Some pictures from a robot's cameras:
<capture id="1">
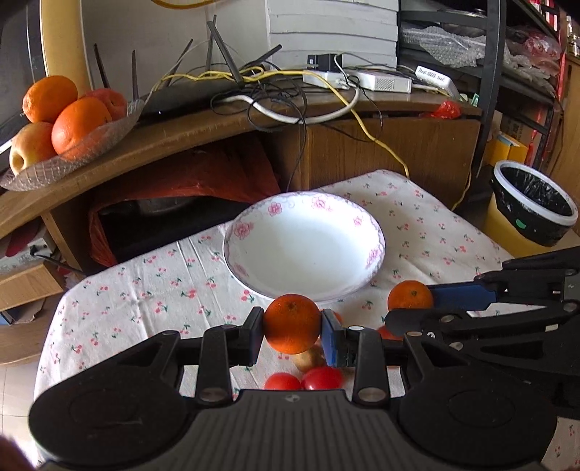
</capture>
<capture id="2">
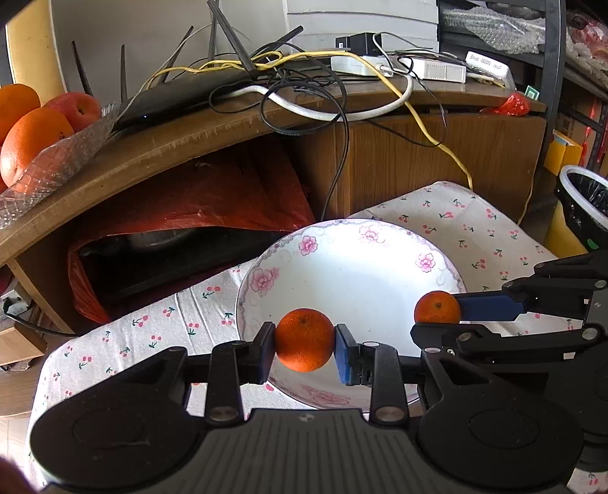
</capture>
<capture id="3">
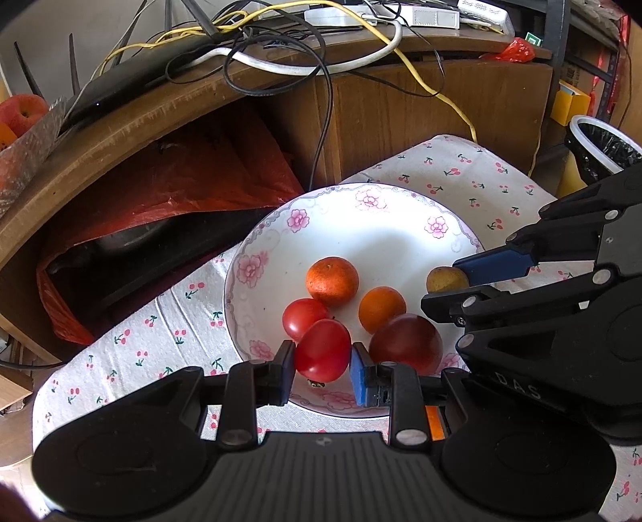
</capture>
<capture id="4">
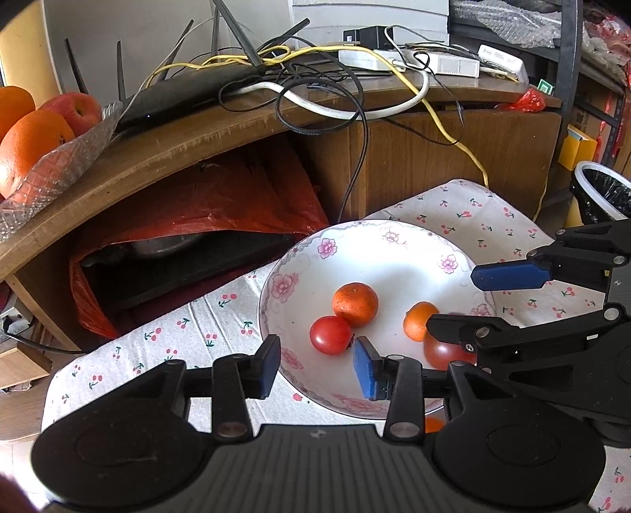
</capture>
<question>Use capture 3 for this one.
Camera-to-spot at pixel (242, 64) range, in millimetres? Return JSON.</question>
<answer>{"value_mm": 182}</answer>
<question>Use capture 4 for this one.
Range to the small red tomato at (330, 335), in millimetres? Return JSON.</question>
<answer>{"value_mm": 202}</answer>
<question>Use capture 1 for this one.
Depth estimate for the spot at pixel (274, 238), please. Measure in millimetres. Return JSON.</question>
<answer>{"value_mm": 341}</answer>
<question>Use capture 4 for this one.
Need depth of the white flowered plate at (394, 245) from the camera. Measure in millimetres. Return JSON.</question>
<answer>{"value_mm": 268}</answer>
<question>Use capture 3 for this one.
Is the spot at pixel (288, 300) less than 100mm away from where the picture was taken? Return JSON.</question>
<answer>{"value": false}</answer>
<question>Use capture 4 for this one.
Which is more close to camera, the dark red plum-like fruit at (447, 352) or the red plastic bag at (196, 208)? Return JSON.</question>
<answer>{"value": "dark red plum-like fruit"}</answer>
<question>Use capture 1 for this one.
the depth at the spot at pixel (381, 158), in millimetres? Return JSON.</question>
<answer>{"value_mm": 437}</answer>
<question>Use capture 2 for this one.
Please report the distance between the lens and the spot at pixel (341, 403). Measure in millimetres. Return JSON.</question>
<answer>{"value_mm": 161}</answer>
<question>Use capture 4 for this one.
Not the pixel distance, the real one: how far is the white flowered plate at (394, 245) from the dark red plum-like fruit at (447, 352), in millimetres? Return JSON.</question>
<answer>{"value_mm": 126}</answer>
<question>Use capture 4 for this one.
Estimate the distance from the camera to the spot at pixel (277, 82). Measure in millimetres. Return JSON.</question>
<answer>{"value_mm": 280}</answer>
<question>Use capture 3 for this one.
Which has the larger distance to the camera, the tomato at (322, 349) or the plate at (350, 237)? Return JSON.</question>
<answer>{"value": "plate"}</answer>
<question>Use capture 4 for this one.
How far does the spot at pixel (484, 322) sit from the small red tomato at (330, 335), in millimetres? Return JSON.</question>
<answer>{"value_mm": 108}</answer>
